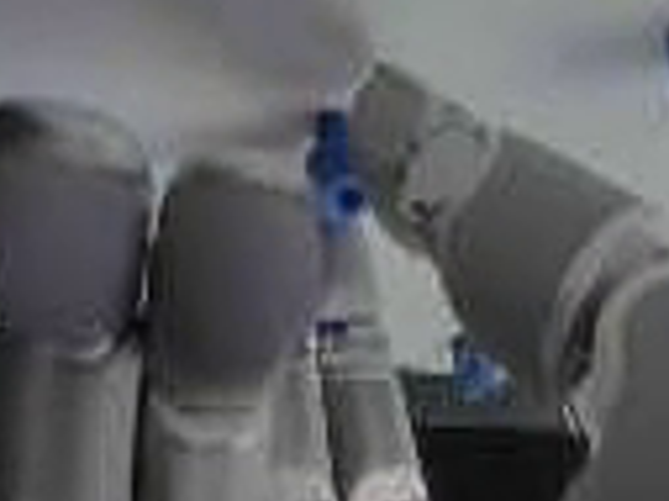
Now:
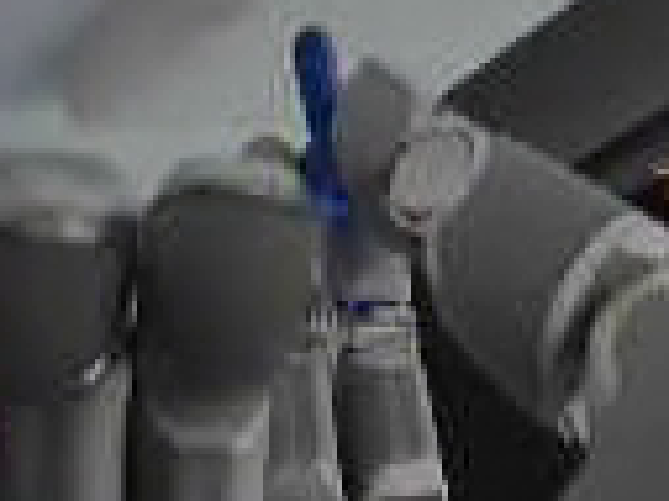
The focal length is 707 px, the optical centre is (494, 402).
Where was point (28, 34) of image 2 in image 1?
out of view
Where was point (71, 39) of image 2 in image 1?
out of view
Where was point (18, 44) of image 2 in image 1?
out of view
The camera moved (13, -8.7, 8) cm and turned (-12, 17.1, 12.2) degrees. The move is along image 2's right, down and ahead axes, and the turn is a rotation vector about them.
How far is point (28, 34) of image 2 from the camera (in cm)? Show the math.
Match in image 1: out of view, so can't triangulate
Depth ~ 9.4 cm
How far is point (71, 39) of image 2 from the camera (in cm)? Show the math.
Match in image 1: out of view, so can't triangulate
Depth ~ 10.2 cm
